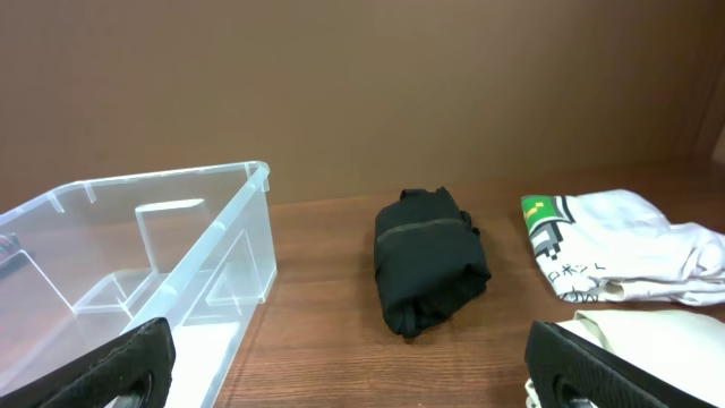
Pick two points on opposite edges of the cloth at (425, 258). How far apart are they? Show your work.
Actual size ≈ 10.5 cm
Edges: (375, 272), (480, 245)
Size in pixels = √((480 - 375)² + (272 - 245)²) = 108 px
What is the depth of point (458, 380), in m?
0.288
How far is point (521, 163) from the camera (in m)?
0.609
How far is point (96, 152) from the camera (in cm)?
61.5
